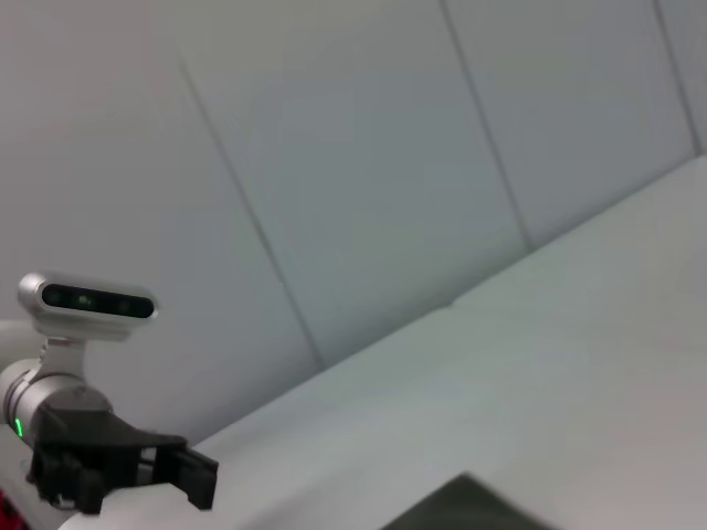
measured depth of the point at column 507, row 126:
1094 millimetres.
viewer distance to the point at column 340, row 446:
720 millimetres.
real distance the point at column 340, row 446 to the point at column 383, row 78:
565 millimetres.
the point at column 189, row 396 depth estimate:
967 millimetres.
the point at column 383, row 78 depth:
1015 millimetres.
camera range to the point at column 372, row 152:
1023 millimetres.
